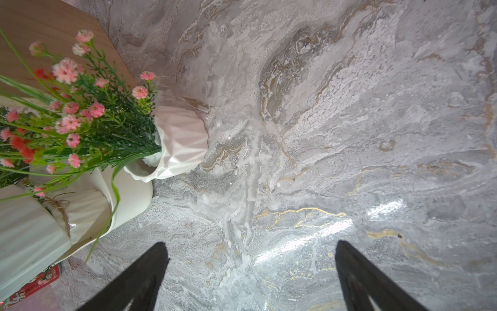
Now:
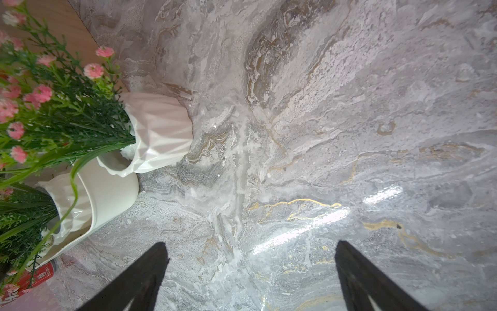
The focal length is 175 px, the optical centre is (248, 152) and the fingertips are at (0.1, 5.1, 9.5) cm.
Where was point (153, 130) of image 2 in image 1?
[176, 140]
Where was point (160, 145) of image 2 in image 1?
[181, 154]
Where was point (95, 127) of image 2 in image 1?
[129, 138]
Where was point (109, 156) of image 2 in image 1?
[133, 163]
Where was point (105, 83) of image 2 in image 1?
[146, 102]
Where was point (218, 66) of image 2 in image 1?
[235, 84]
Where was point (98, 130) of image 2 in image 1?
[131, 140]
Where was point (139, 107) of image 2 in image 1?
[165, 120]
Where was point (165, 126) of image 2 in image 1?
[186, 137]
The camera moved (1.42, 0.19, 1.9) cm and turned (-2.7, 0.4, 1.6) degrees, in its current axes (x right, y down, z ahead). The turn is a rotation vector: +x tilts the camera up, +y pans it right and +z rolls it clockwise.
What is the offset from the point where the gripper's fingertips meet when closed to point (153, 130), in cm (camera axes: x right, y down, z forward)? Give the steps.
In image 1: (176, 140)
Lens distortion: small
Without the rotation = (176, 140) rotated by (2.7, -0.4, -1.6) degrees = (174, 134)
Parallax in x = 174 - 153 = 21 px
Pixels from centre = 174 - 248 = -74 px
Depth = (focal length * move right - pixels from centre * move ahead) / parallax = (175 * 1.42 - (-74) * 1.9) / 21 = (248.5 - (-140.6)) / 21 = 389.1 / 21 = 18.5 cm
Right of the camera = (x - centre x) * depth / focal length = (153 - 248) * 18.5 / 175 = -10.0 cm
Down from the camera = (y - centre y) * depth / focal length = (130 - 152) * 18.5 / 175 = -2.3 cm
From the fingertips = (right, down, depth) - fingertips = (-10.0, -2.3, 18.5) - (0.1, 5.1, 9.5) = (-10.1, -7.4, 9.0) cm
Is that point where the fingertips would close? no
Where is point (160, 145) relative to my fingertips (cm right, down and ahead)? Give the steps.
In image 1: (181, 154)
Lens distortion: small
Without the rotation = (181, 154) rotated by (2.7, -0.4, -1.6) degrees = (180, 148)
Parallax in x = 180 - 160 = 20 px
Pixels from centre = 180 - 248 = -68 px
Depth = (focal length * move right - pixels from centre * move ahead) / parallax = (175 * 1.42 - (-68) * 1.9) / 20 = (248.5 - (-129.2)) / 20 = 377.7 / 20 = 18.9 cm
Right of the camera = (x - centre x) * depth / focal length = (160 - 248) * 18.9 / 175 = -9.5 cm
Down from the camera = (y - centre y) * depth / focal length = (145 - 152) * 18.9 / 175 = -0.8 cm
From the fingertips = (right, down, depth) - fingertips = (-9.5, -0.8, 18.9) - (0.1, 5.1, 9.5) = (-9.6, -5.9, 9.4) cm
Is that point where the fingertips would close? no
